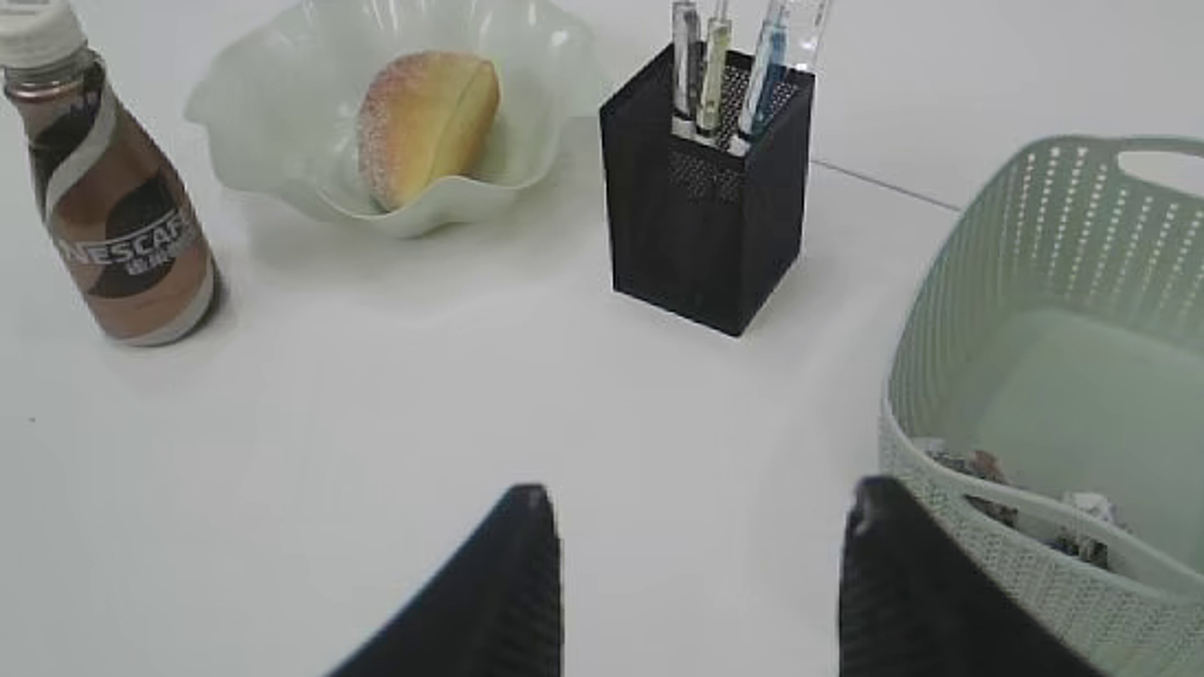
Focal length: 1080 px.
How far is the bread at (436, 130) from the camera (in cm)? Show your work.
True size ≈ 6.8 cm
Edge pixels: (359, 130), (488, 130)
Size in the image = 488 - 359 = 129 px
Depth = focal length · true size / size in the image = 1080 · 6.8 / 129 = 56.9 cm
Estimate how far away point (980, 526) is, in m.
0.349
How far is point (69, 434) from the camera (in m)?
0.477
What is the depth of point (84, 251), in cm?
46.5
